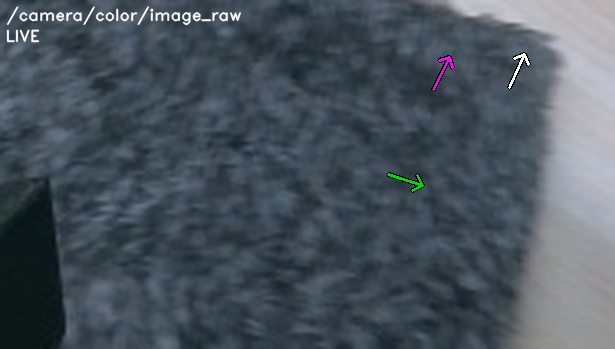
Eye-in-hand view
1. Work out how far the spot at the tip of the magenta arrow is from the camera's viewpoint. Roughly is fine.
147 millimetres
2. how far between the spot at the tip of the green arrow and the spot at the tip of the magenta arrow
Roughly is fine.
27 millimetres
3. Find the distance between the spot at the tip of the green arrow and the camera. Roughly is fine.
144 millimetres
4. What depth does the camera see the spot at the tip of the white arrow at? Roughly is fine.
147 millimetres
